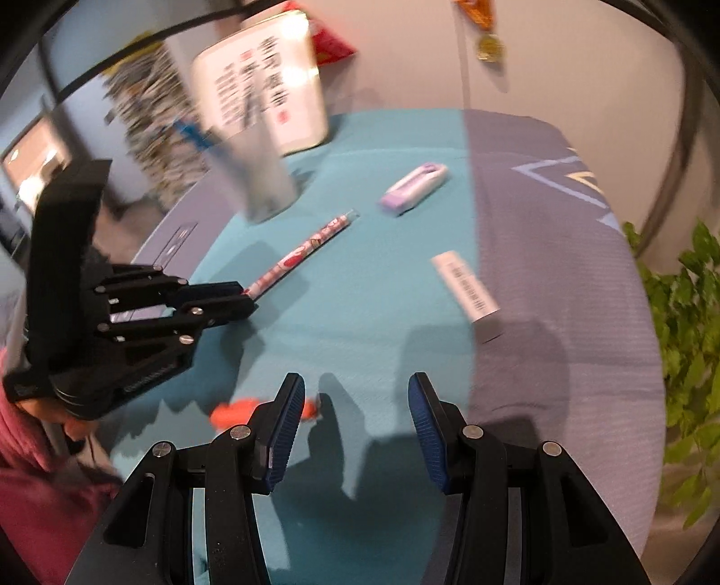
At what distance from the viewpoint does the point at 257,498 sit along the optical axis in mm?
117

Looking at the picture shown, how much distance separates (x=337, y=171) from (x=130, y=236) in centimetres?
241.6

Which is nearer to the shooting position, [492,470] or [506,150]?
[492,470]

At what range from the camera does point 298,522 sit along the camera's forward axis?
10.7 cm

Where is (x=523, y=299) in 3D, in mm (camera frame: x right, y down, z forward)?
(104, -5, 152)

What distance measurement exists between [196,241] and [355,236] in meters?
0.193

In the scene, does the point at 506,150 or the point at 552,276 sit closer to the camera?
the point at 552,276

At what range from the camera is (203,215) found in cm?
30.7

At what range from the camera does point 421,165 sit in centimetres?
23.3

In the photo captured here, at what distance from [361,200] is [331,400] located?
7.01 inches

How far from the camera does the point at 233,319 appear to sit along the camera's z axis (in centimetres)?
17.7

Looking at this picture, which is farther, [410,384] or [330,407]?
[330,407]

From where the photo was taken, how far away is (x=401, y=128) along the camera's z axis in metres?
0.323

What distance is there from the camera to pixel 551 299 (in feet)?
0.481

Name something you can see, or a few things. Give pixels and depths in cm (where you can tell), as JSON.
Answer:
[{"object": "green plant", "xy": [684, 324]}, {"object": "round grey table", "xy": [563, 270], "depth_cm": 15.6}]

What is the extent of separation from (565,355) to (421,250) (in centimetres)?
12.1

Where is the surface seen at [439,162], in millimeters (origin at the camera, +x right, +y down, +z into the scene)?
(86, -152, 254)

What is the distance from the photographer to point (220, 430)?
0.474 ft
